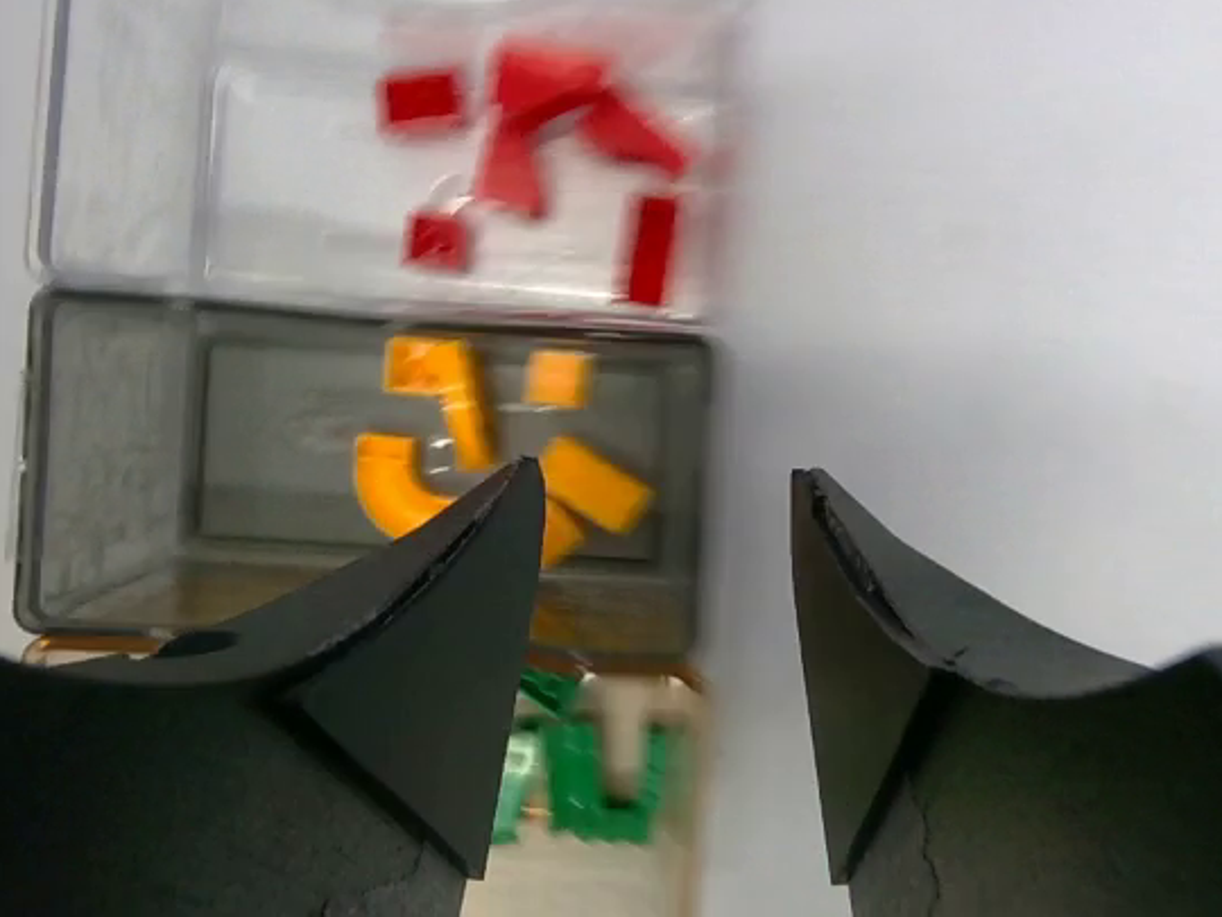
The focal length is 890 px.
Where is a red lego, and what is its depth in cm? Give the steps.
Location: (422, 103)
Opposite edges: (379, 101), (462, 101)
Span in the image = 462 - 379 = 83 px
Actual span ≈ 2.4 cm
Distance = focal length × actual span / span in the image = 890 × 2.4 / 83 = 25.7 cm
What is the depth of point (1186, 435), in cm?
29.0
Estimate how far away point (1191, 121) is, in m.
0.289
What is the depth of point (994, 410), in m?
0.286
